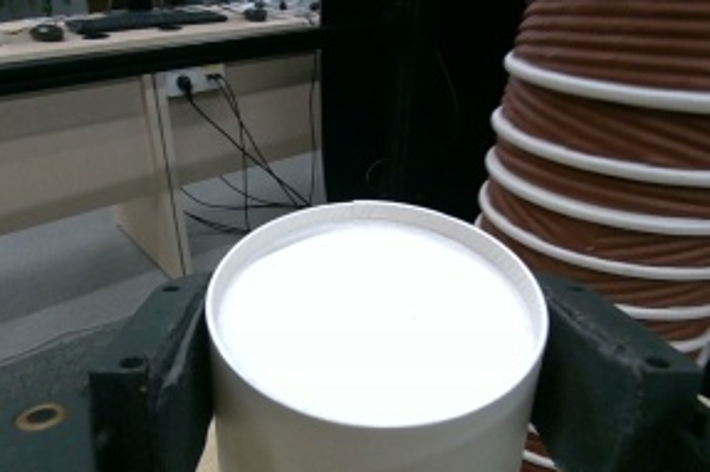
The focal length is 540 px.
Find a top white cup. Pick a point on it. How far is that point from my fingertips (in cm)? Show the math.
Where the fingertips would meet: pixel (369, 308), depth ≈ 11.4 cm
Top white cup: pixel (374, 347), depth ≈ 8.1 cm
Forward = object depth - fingertip depth = 8.1 - 11.4 = -3.3 cm
Right of the fingertips ≈ -0.2 cm
Down from the fingertips ≈ 0.4 cm
Total distance = √(forward² + right² + down²) = √((-3.3)² + (-0.2)² + 0.4²) = 3.3 cm
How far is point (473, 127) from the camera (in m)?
1.311
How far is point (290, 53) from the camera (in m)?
1.095
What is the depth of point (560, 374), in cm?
8.5
